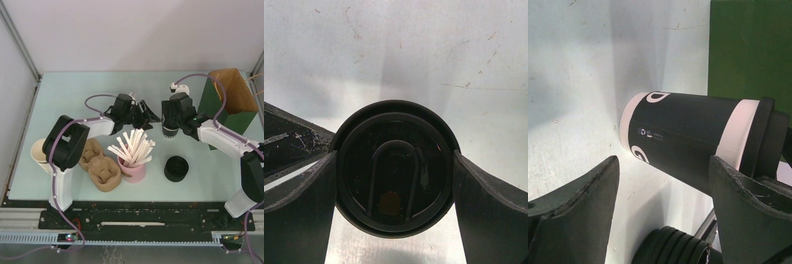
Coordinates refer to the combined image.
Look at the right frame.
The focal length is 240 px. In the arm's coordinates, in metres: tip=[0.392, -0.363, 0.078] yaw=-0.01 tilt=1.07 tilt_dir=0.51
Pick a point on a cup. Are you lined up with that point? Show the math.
Cup: at (685, 129)
Where the gripper would land if lowered vertically: (590, 137)
Gap right in the picture ≈ 0.031 m
Gap up in the picture ≈ 0.010 m
Picture right, in the arm's axes = (cos(yaw), sin(yaw)) = (cos(-0.01), sin(-0.01)) = (1.000, -0.010)
Picture up, in the arm's axes = (-sin(yaw), cos(yaw)) = (0.010, 1.000)
Move = gap right × picture right + gap up × picture up = 0.031 × (1.000, -0.010) + 0.010 × (0.010, 1.000) = (0.031, 0.010) m
New position = tip + move = (0.392, -0.363) + (0.031, 0.010) = (0.423, -0.353) m
Distance to move = √(0.031² + 0.010²) = 0.033 m
Lined up (within 0.02 m)? 0.033 ≥ 0.02, so no
